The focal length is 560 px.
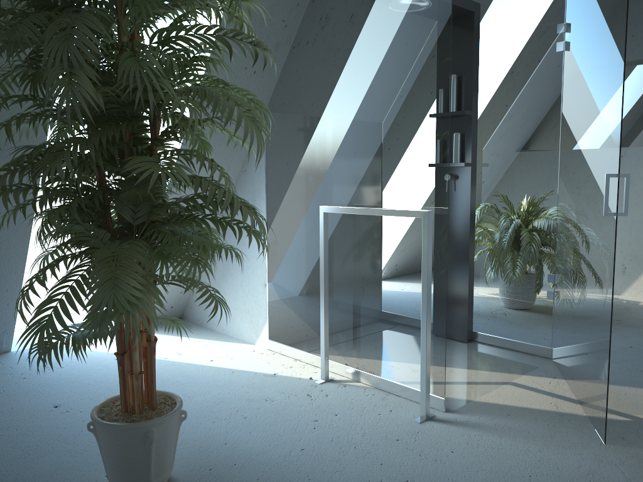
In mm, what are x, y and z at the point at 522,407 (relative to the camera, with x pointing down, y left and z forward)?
(719, -872, 2412)

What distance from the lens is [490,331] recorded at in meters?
3.31

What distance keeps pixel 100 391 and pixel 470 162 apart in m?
2.32

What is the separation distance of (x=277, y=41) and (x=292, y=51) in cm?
10

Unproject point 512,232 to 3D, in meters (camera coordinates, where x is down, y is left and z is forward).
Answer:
(-0.05, -1.08, 3.16)

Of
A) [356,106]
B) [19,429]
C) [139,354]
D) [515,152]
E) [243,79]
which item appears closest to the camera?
[139,354]

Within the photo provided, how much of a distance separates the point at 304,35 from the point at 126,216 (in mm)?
1609

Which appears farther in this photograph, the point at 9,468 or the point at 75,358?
the point at 75,358

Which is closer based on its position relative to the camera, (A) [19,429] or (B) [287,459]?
(B) [287,459]

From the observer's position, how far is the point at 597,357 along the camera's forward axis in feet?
7.14

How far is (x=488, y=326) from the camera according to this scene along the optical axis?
131 inches

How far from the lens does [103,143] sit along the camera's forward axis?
151 centimetres

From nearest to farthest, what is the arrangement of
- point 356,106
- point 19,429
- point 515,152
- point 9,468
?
point 9,468 < point 19,429 < point 356,106 < point 515,152

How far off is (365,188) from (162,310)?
6.26 ft

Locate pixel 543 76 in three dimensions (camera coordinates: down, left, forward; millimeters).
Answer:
(-870, -1177, 2952)

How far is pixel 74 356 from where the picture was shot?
3.14 metres

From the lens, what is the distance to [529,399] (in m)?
2.49

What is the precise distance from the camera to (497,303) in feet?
10.7

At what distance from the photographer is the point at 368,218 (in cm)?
259

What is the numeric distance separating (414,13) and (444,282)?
3.69 ft

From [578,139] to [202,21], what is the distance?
1.85 meters

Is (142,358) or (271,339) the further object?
(271,339)

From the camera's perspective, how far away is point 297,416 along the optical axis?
7.66 feet
